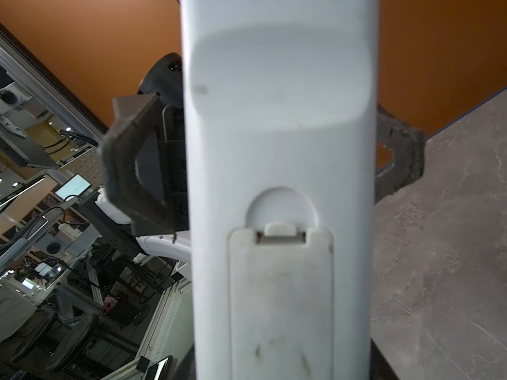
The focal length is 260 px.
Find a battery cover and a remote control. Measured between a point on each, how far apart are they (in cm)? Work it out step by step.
Battery cover: at (281, 315), depth ≈ 6.6 cm
Remote control: at (278, 133), depth ≈ 6.2 cm
Offset in the image plane ≈ 4.2 cm
Depth offset = 6.6 − 6.2 = 0.4 cm
Total distance = √(offset in the image plane² + depth offset²) = √(4.2² + 0.4²) = 4.2 cm
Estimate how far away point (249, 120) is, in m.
0.06
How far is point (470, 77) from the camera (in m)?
0.59
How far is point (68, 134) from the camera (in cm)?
57.4
